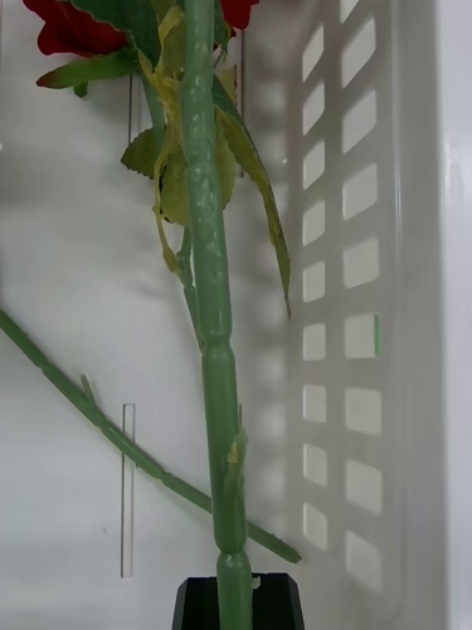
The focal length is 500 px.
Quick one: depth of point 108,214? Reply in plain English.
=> The camera sees point 108,214 at a depth of 213 millimeters.
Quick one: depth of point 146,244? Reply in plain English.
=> The camera sees point 146,244 at a depth of 214 millimeters.
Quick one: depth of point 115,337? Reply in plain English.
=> The camera sees point 115,337 at a depth of 209 millimeters.
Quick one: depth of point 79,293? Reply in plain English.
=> The camera sees point 79,293 at a depth of 208 millimeters.
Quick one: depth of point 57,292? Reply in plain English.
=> The camera sees point 57,292 at a depth of 206 millimeters.
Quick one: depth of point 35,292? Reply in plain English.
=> The camera sees point 35,292 at a depth of 204 millimeters.
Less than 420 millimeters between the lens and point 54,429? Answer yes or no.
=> Yes.
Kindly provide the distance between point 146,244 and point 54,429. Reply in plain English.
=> The distance separating point 146,244 and point 54,429 is roughly 87 millimeters.
